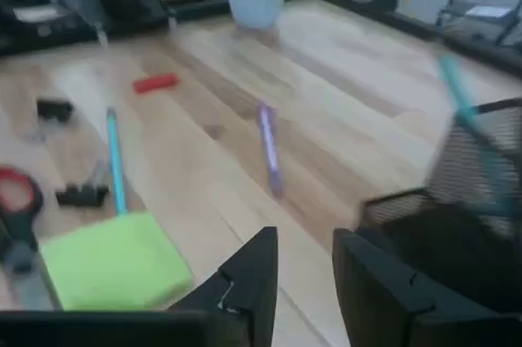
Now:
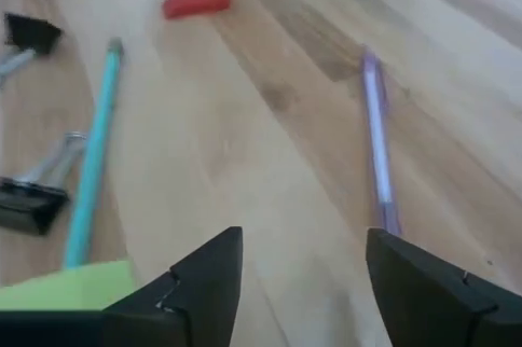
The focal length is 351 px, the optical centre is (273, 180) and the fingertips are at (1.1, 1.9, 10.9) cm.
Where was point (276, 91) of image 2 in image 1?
[213, 128]
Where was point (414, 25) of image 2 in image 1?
[292, 86]
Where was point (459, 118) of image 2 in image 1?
[313, 131]
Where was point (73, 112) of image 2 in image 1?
[95, 149]
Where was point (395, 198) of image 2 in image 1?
[280, 169]
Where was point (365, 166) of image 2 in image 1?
[264, 158]
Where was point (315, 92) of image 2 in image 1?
[236, 127]
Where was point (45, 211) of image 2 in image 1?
[100, 194]
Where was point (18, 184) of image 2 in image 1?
[78, 186]
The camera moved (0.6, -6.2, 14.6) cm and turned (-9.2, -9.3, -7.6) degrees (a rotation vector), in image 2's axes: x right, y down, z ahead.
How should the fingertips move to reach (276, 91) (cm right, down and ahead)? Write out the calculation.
Same point in image 1: (213, 128)
Lens distortion: small
Corrected for the turn = (213, 128) rotated by (9.2, 9.3, 7.6) degrees = (281, 66)
Shift in y = 66 - 91 = -25 px
Pixels from centre = 66 - 180 = -114 px
Depth = (focal length * move down - pixels from centre * move ahead) / shift = (351 * (-6.2) - (-114) * 14.6) / (-25) = (-2176.2 - (-1664.4)) / (-25) = -511.8 / (-25) = 20.5 cm
Right of the camera = (x - centre x) * depth / focal length = (276 - 273) * 20.5 / 351 = 0.2 cm
Down from the camera = (y - centre y) * depth / focal length = (91 - 180) * 20.5 / 351 = -5.2 cm
Offset = (right, down, depth) - fingertips = (0.2, -5.2, 20.5) - (1.1, 1.9, 10.9) = (-0.9, -7.1, 9.6) cm
Between the fingers? no
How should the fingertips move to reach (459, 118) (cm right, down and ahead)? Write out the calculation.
Same point in image 1: (313, 131)
Lens distortion: small
Corrected for the turn = (313, 131) rotated by (9.2, 9.3, 7.6) degrees = (385, 79)
Shift in x = 385 - 459 = -74 px
Pixels from centre = 385 - 273 = 112 px
Depth = (focal length * move right - pixels from centre * move ahead) / shift = (351 * 0.6 - 112 * 14.6) / (-74) = (210.6 - 1635.2) / (-74) = -1424.6 / (-74) = 19.3 cm
Right of the camera ≈ 10.4 cm
Down from the camera ≈ -3.5 cm
Offset = (right, down, depth) - fingertips = (10.4, -3.5, 19.3) - (1.1, 1.9, 10.9) = (9.3, -5.4, 8.4) cm
Between the fingers? no
